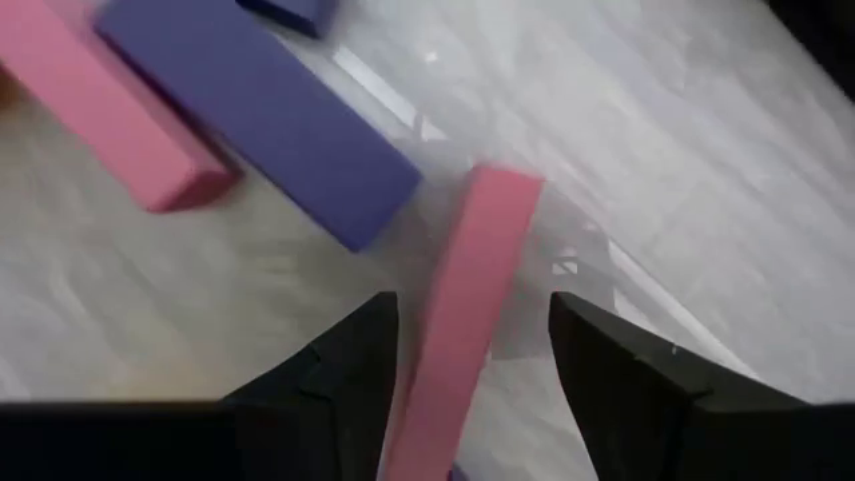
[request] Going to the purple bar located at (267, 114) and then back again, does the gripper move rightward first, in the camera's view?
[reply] No.
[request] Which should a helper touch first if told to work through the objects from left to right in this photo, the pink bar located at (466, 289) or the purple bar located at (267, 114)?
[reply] The purple bar.
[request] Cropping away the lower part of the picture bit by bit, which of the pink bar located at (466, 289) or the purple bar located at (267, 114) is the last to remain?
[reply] The purple bar.
